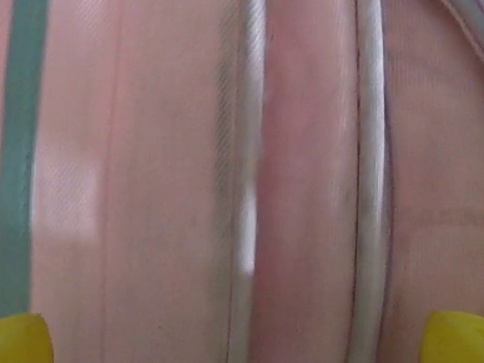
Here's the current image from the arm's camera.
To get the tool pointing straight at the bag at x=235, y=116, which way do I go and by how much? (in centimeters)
0.0 right, then 3.5 up
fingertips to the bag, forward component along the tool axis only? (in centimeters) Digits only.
2.6
